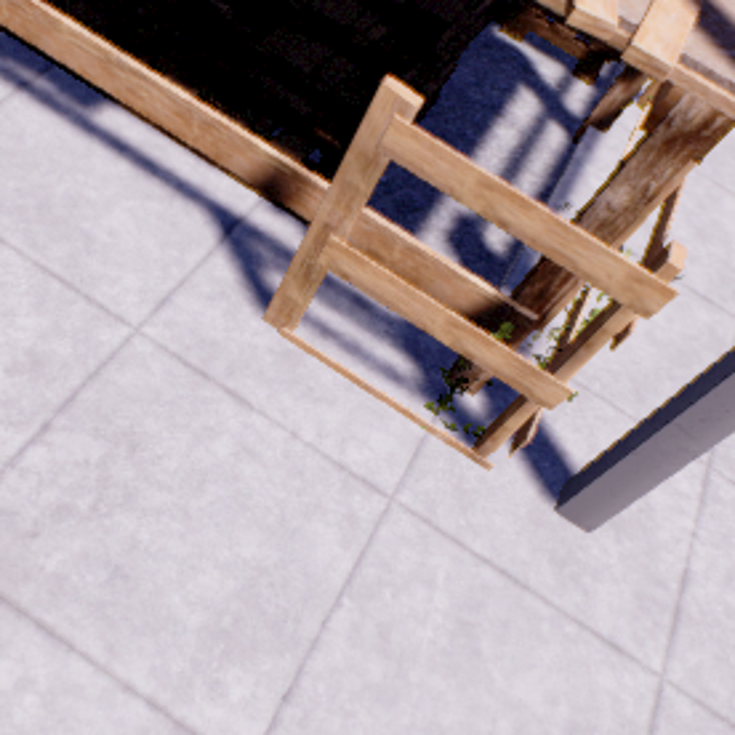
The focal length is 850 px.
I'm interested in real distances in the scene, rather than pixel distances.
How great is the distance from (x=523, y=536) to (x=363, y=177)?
5.24 feet

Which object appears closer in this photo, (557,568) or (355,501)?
(355,501)

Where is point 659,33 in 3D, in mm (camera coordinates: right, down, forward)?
(828, -977, 2849)

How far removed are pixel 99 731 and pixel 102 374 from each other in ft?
4.50

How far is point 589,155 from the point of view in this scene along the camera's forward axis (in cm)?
579

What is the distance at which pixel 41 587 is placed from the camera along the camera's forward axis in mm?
2610

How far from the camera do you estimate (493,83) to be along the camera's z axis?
6.19 metres

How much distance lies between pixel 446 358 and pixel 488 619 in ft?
4.20

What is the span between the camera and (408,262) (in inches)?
144

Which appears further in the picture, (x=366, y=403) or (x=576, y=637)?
(x=366, y=403)

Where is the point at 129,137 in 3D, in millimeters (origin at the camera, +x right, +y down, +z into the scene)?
(-1186, -1113, 4133)

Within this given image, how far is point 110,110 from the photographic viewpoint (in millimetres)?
4193

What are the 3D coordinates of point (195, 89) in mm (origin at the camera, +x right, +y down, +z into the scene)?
(-838, -1296, 4064)

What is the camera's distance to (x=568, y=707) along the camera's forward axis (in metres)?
3.23

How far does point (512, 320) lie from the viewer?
12.0 feet

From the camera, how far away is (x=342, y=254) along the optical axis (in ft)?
11.1

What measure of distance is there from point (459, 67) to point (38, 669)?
496 centimetres

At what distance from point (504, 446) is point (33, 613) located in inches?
86.1

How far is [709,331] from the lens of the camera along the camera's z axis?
201 inches

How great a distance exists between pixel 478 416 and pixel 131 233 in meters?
1.75
